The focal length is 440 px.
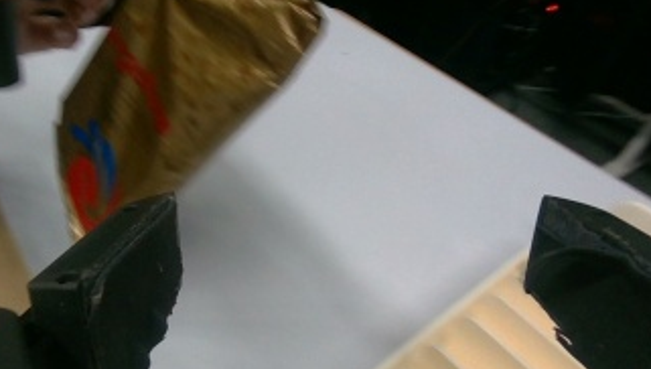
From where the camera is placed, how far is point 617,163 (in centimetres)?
165.1

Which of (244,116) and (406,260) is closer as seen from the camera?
(244,116)

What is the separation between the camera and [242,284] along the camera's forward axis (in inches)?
11.77

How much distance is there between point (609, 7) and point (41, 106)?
2.12 metres

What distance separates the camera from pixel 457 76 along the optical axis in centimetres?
176.5

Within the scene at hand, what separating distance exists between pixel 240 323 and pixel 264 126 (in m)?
0.22

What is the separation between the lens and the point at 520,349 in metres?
0.24

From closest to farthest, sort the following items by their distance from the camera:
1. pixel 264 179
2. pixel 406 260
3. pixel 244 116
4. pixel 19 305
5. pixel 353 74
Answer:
pixel 244 116
pixel 19 305
pixel 406 260
pixel 264 179
pixel 353 74

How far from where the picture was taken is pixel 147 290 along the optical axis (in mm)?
77

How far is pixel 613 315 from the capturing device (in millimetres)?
70

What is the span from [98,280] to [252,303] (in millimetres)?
237

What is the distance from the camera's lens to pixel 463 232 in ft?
1.22

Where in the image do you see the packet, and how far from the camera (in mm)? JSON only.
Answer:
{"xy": [173, 67], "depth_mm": 173}

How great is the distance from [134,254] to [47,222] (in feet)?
0.97

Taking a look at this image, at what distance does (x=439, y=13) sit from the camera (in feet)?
5.74

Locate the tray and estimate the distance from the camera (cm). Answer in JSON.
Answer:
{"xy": [479, 359], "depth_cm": 23.6}

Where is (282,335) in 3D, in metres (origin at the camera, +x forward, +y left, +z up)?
(0.276, 0.027, -0.096)

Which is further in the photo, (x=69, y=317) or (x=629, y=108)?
(x=629, y=108)

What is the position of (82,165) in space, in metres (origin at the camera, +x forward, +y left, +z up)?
(0.220, 0.124, 0.010)
